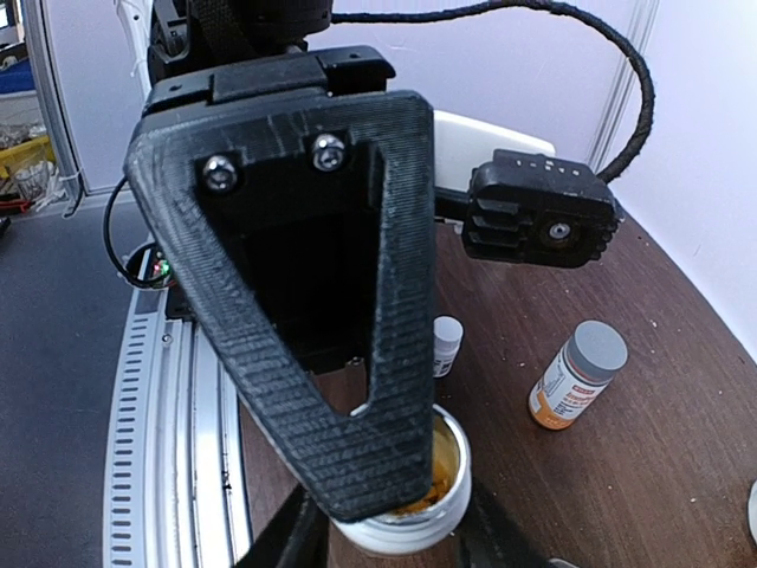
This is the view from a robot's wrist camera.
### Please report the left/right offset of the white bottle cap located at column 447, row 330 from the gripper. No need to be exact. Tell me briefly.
From here, 54 millimetres to the right.

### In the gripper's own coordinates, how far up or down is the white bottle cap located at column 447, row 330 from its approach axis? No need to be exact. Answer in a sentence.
The gripper should go 95 millimetres down.

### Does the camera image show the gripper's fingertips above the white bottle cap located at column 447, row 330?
No.

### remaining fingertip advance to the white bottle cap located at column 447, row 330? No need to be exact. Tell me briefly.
244 millimetres ahead.

